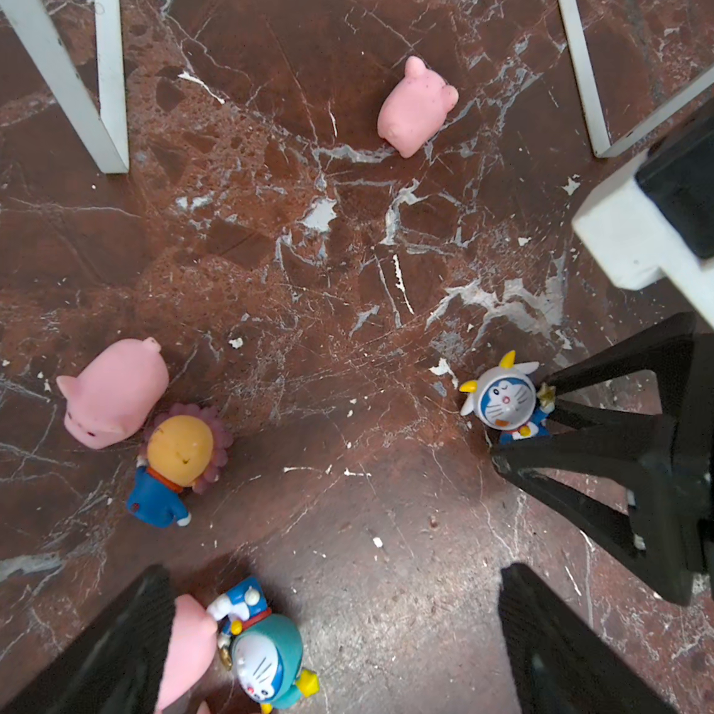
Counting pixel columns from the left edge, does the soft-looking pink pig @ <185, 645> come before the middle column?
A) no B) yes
B
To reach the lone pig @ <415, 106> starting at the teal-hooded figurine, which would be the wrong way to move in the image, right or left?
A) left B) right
A
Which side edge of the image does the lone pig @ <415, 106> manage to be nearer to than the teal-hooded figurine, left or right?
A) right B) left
A
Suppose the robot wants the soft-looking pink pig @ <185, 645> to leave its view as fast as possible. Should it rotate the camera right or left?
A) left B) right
B
